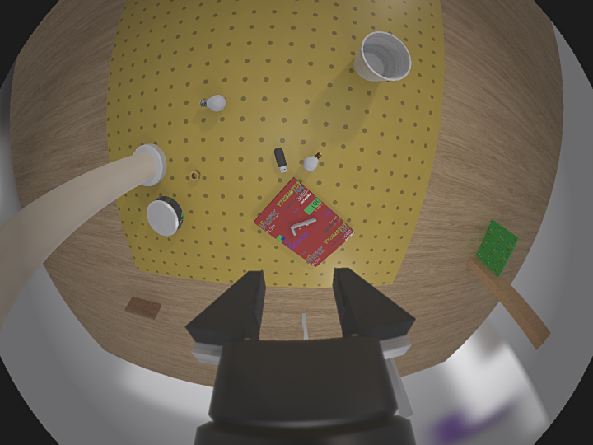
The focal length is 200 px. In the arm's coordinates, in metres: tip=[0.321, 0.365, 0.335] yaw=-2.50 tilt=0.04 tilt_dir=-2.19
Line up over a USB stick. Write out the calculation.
USB stick: pixel (280, 159)
Going straight down, the gripper lands at: (288, 169)
Gap right in the image ≈ -0.015 m
Gap up in the image ≈ 0.021 m
Image right, in the arm's axes = (cos(yaw), sin(yaw)) = (cos(-2.50), sin(-2.50)) = (-0.801, -0.598)
Image up, in the arm's axes = (-sin(yaw), cos(yaw)) = (0.598, -0.801)
Move = gap right × image right + gap up × image up = -0.015 × (-0.801, -0.598) + 0.021 × (0.598, -0.801) = (0.025, -0.008) m
Target = tip + move = (0.321, 0.365) + (0.025, -0.008) = (0.346, 0.357) m
Length of the move = √(0.025² + (-0.008)²) = 0.026 m
Lined up to begin with (within 0.02 m)? 0.026 ≥ 0.02, so no
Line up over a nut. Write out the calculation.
Nut: pixel (192, 175)
Going straight down, the gripper lands at: (288, 169)
Gap right in the image ≈ -0.193 m
Gap up in the image ≈ 0.008 m, ignoring height (the point only appears below the landing spot because of the viewpoint)
Image right, in the arm's axes = (cos(yaw), sin(yaw)) = (cos(-2.50), sin(-2.50)) = (-0.801, -0.598)
Image up, in the arm's axes = (-sin(yaw), cos(yaw)) = (0.598, -0.801)
Move = gap right × image right + gap up × image up = -0.193 × (-0.801, -0.598) + 0.008 × (0.598, -0.801) = (0.159, 0.109) m
Target = tip + move = (0.321, 0.365) + (0.159, 0.109) = (0.480, 0.474) m
Length of the move = √(0.159² + 0.109²) = 0.193 m
Lined up to begin with (within 0.02 m)? 0.193 ≥ 0.02, so no
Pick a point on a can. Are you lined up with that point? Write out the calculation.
Can: pixel (165, 215)
Going straight down, the gripper lands at: (288, 169)
Gap right in the image ≈ -0.264 m
Gap up in the image ≈ -0.063 m
Image right, in the arm's axes = (cos(yaw), sin(yaw)) = (cos(-2.50), sin(-2.50)) = (-0.801, -0.598)
Image up, in the arm's axes = (-sin(yaw), cos(yaw)) = (0.598, -0.801)
Move = gap right × image right + gap up × image up = -0.264 × (-0.801, -0.598) + (-0.063) × (0.598, -0.801) = (0.174, 0.208) m
Target = tip + move = (0.321, 0.365) + (0.174, 0.208) = (0.495, 0.573) m
Length of the move = √(0.174² + 0.208²) = 0.271 m
Lined up (within 0.02 m)? 0.271 ≥ 0.02, so no
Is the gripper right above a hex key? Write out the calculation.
Hex key: pixel (301, 224)
Going straight down, the gripper lands at: (288, 169)
Gap right in the image ≈ 0.019 m
Gap up in the image ≈ -0.109 m
Image right, in the arm's axes = (cos(yaw), sin(yaw)) = (cos(-2.50), sin(-2.50)) = (-0.801, -0.598)
Image up, in the arm's axes = (-sin(yaw), cos(yaw)) = (0.598, -0.801)
Move = gap right × image right + gap up × image up = 0.019 × (-0.801, -0.598) + (-0.109) × (0.598, -0.801) = (-0.080, 0.076) m
Target = tip + move = (0.321, 0.365) + (-0.080, 0.076) = (0.241, 0.441) m
Length of the move = √((-0.080)² + 0.076²) = 0.110 m
Lined up (within 0.02 m)? 0.110 ≥ 0.02, so no
